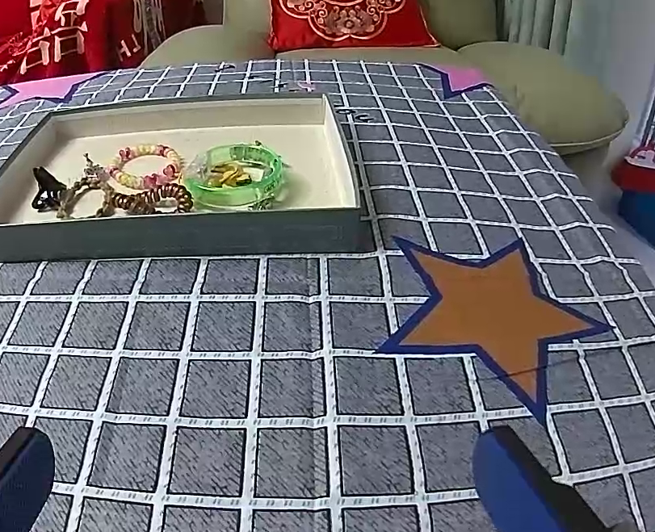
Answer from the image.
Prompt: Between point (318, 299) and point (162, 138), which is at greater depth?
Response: Point (162, 138).

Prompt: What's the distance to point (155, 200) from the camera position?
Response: Approx. 357 mm.

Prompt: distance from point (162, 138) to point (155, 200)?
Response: Approx. 132 mm.

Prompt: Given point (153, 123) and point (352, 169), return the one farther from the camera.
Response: Point (153, 123).

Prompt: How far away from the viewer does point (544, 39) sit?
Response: Approx. 1174 mm.

